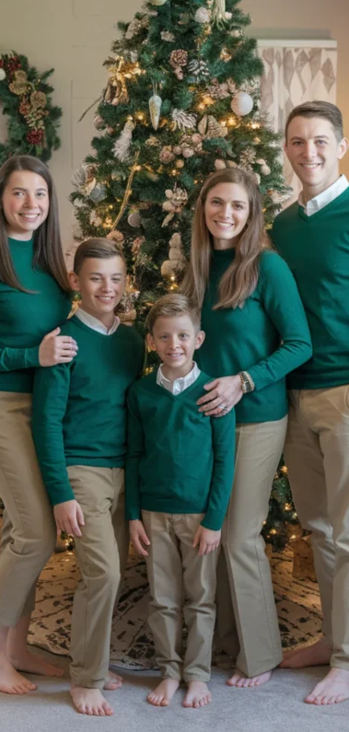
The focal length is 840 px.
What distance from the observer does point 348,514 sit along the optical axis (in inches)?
95.4

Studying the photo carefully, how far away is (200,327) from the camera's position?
2429mm

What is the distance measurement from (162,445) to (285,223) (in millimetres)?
794

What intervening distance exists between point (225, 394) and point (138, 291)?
2.33 feet

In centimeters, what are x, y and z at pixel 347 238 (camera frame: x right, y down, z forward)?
(50, -36, 239)

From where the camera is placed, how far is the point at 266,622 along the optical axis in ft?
8.21

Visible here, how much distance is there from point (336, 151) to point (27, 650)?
1.78 meters

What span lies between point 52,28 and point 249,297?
3120 millimetres

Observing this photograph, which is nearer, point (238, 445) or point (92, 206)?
point (238, 445)

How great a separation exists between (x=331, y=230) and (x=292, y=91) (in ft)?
8.74

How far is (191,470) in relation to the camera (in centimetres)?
234

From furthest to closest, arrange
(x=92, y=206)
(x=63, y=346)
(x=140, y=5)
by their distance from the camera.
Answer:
1. (x=140, y=5)
2. (x=92, y=206)
3. (x=63, y=346)

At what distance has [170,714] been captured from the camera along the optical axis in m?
2.32

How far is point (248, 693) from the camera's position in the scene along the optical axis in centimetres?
244

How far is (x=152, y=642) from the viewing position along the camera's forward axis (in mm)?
2788

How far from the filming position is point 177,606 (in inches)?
96.8

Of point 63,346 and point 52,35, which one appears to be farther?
point 52,35

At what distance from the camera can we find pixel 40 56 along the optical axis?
4810 mm

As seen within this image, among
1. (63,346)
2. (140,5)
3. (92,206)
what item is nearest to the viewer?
(63,346)

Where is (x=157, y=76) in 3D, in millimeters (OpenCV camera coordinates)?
(-58, -962, 2760)

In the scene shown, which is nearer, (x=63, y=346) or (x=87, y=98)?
(x=63, y=346)

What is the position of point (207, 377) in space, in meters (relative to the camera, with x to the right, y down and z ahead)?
(0.09, 0.03, 2.38)

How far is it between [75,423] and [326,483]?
2.51ft
